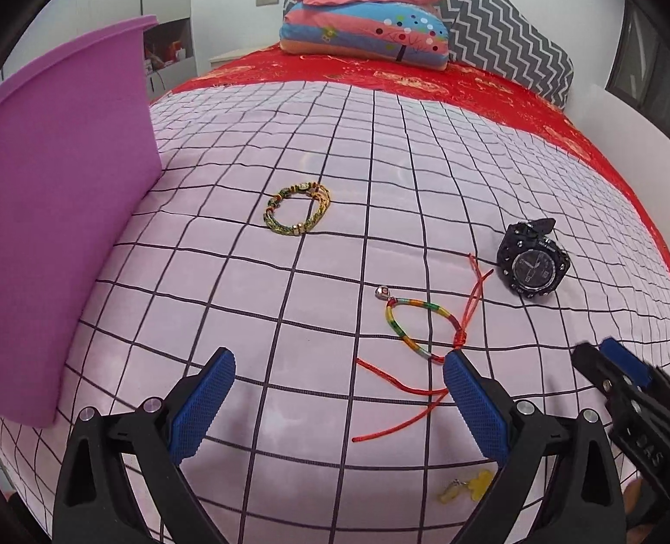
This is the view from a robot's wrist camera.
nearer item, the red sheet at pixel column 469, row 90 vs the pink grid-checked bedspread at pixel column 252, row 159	The pink grid-checked bedspread.
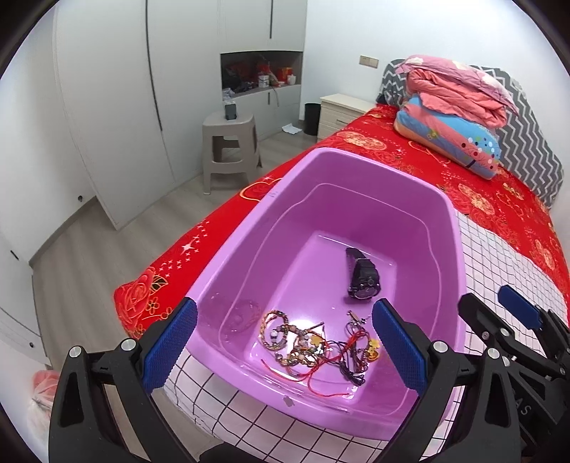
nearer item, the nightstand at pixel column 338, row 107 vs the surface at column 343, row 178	The surface at column 343, row 178.
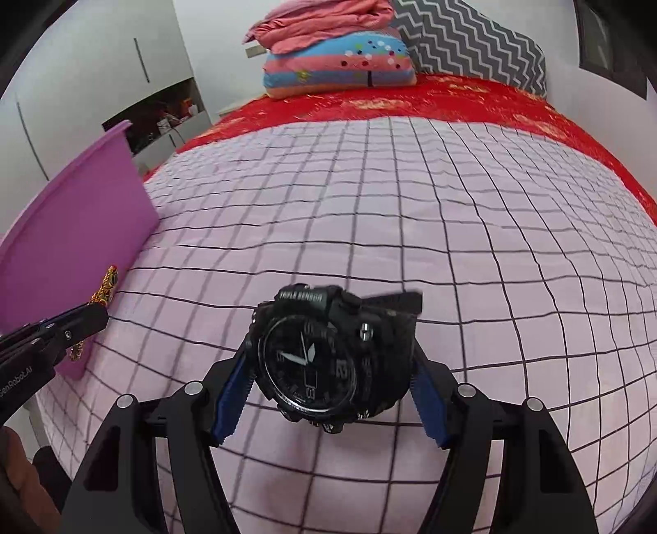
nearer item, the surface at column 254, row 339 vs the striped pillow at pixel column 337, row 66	The surface at column 254, row 339.
